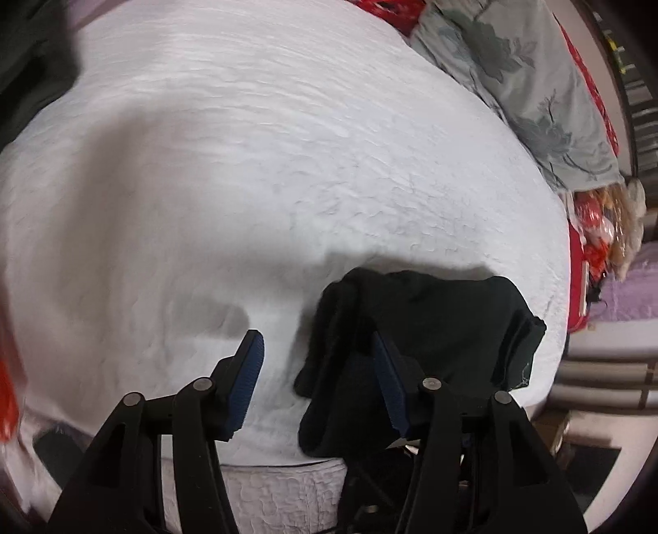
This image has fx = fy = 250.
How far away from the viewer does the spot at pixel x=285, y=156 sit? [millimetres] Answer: 150 mm
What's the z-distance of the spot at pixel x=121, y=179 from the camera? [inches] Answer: 4.3 in
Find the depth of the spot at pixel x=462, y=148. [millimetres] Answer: 239 mm
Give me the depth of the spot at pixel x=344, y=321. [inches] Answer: 5.0 in
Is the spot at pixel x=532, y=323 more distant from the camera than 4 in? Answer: yes
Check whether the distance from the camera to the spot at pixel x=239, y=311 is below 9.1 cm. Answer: no
